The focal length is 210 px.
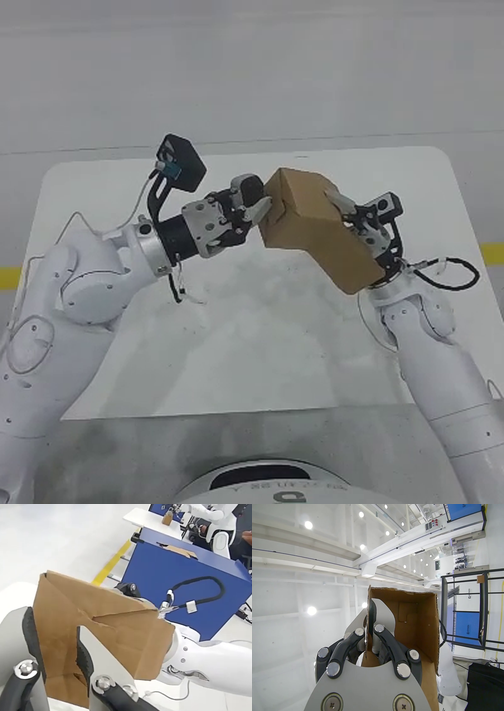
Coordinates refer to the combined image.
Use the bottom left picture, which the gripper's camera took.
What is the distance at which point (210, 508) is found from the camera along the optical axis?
223.0cm

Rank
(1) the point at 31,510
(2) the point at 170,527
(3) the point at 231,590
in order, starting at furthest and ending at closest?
(1) the point at 31,510, (2) the point at 170,527, (3) the point at 231,590

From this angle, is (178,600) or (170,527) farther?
(170,527)

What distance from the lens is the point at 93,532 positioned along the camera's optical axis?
3.534m

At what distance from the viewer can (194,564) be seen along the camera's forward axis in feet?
3.606

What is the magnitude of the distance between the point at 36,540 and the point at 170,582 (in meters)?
2.125

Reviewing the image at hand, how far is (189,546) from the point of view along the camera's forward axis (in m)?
1.372

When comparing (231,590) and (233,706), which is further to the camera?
(233,706)

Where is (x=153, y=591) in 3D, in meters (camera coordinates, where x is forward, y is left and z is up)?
(1.183, -0.144, 0.082)

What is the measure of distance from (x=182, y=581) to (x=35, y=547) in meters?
1.980

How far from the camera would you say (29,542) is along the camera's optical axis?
2.473 m

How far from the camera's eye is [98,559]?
9.134 feet

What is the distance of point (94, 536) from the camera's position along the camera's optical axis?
341.9 centimetres

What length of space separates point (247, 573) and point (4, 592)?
3.968 feet

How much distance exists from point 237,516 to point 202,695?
5.523 feet

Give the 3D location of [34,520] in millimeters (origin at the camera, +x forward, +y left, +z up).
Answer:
(3117, 1412, 1387)

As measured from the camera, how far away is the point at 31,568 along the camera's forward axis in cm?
204.1
